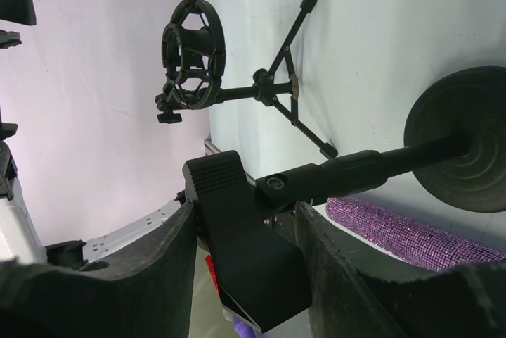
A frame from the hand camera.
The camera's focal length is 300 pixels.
What's the lateral misalignment of the glittery purple microphone at (x=427, y=246) relative to the jaws? Answer in a sentence.
The horizontal offset in the image from the tool tip to the glittery purple microphone at (x=427, y=246) is 14.8 cm right.
how much further does the gripper need to advance to be level with the glittery purple microphone at (x=427, y=246)
Answer in a sentence.
The fingertips would come level with the glittery purple microphone at (x=427, y=246) after a forward move of 2.8 cm.
